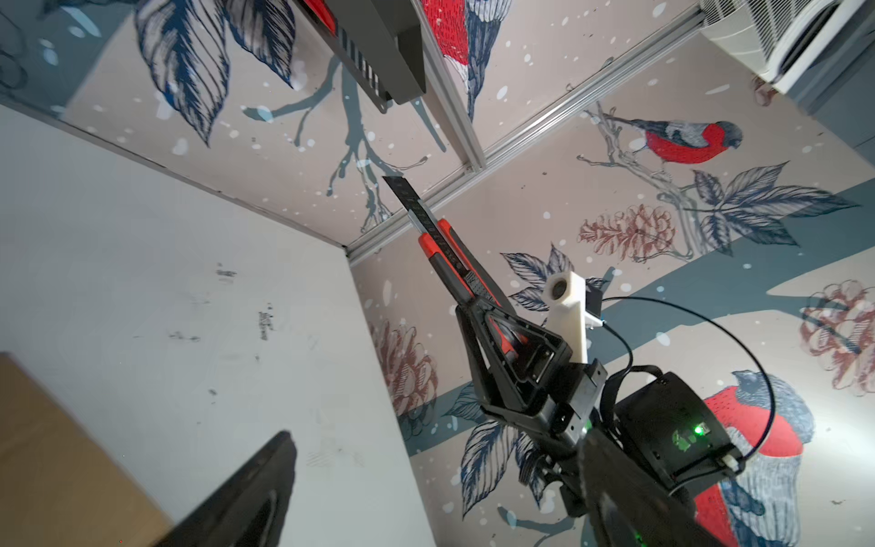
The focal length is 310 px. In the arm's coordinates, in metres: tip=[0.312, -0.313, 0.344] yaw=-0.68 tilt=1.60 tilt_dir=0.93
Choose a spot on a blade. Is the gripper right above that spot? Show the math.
Blade: pixel (402, 194)
Going straight down, the gripper lands: below the image
Error right in the image ≈ -0.043 m
Error up in the image ≈ 0.175 m
Image right, in the arm's axes = (cos(yaw), sin(yaw)) = (cos(-0.68), sin(-0.68)) = (0.778, -0.629)
Image up, in the arm's axes = (-sin(yaw), cos(yaw)) = (0.629, 0.778)
Move = error right · image right + error up · image up = -0.043 · (0.778, -0.629) + 0.175 · (0.629, 0.778) = (0.077, 0.163) m
New position = tip + move = (0.312, -0.313) + (0.077, 0.163) = (0.389, -0.150) m
Length of the move = √(0.077² + 0.163²) = 0.180 m
Lined up (within 0.02 m)? 0.180 ≥ 0.02, so no
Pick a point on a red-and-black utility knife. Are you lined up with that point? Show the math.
Red-and-black utility knife: pixel (450, 255)
Going straight down, the gripper lands: below the image
Error right in the image ≈ 0.013 m
Error up in the image ≈ 0.159 m
Image right, in the arm's axes = (cos(yaw), sin(yaw)) = (cos(-0.68), sin(-0.68)) = (0.778, -0.629)
Image up, in the arm's axes = (-sin(yaw), cos(yaw)) = (0.629, 0.778)
Move = error right · image right + error up · image up = 0.013 · (0.778, -0.629) + 0.159 · (0.629, 0.778) = (0.110, 0.116) m
New position = tip + move = (0.312, -0.313) + (0.110, 0.116) = (0.422, -0.197) m
Length of the move = √(0.110² + 0.116²) = 0.160 m
Lined up (within 0.02 m)? 0.160 ≥ 0.02, so no
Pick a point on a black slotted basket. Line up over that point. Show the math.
Black slotted basket: pixel (378, 57)
Going straight down, the gripper lands: below the image
Error right in the image ≈ -0.149 m
Error up in the image ≈ 0.307 m
Image right, in the arm's axes = (cos(yaw), sin(yaw)) = (cos(-0.68), sin(-0.68)) = (0.778, -0.629)
Image up, in the arm's axes = (-sin(yaw), cos(yaw)) = (0.629, 0.778)
Move = error right · image right + error up · image up = -0.149 · (0.778, -0.629) + 0.307 · (0.629, 0.778) = (0.077, 0.333) m
New position = tip + move = (0.312, -0.313) + (0.077, 0.333) = (0.389, 0.020) m
Length of the move = √(0.077² + 0.333²) = 0.342 m
Lined up before moving (within 0.02 m)? 0.342 ≥ 0.02, so no
